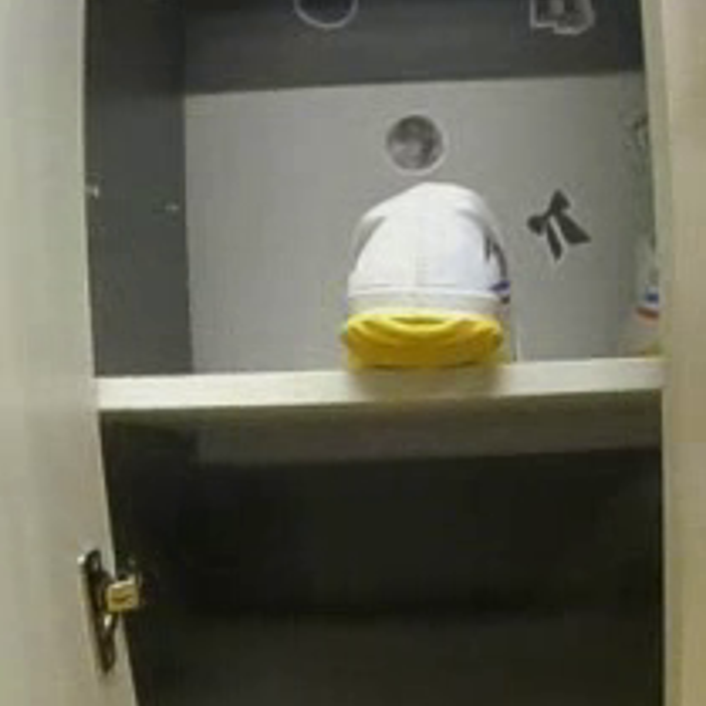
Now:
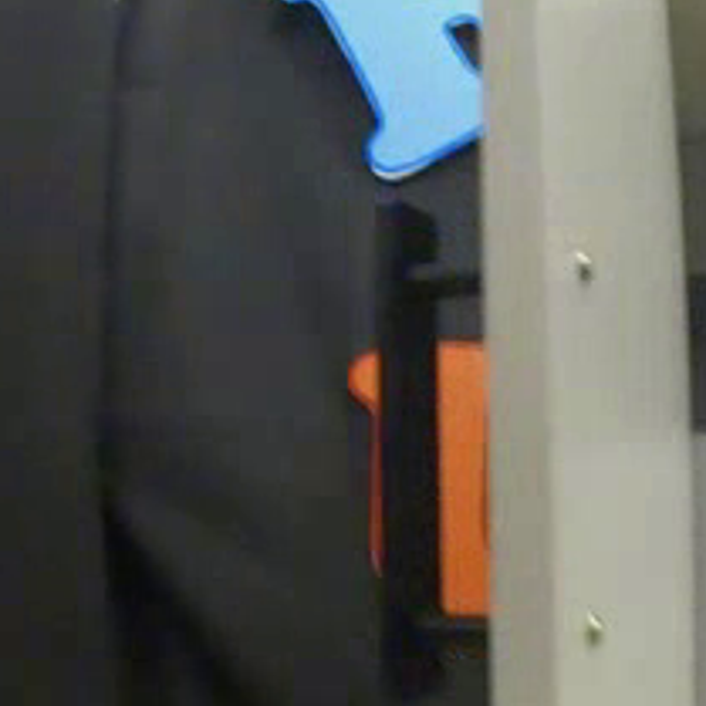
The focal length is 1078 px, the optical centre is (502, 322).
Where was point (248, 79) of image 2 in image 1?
out of view
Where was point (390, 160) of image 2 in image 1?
out of view
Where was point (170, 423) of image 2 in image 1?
out of view
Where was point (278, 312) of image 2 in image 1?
out of view
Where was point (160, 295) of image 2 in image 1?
out of view
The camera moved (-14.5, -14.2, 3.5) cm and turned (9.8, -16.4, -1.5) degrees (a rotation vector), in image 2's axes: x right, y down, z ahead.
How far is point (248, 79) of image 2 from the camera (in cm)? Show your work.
Match in image 1: out of view, so can't triangulate
Depth ≈ 114.2 cm
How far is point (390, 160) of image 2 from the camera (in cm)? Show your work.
Match in image 1: out of view, so can't triangulate
Depth ≈ 110.9 cm
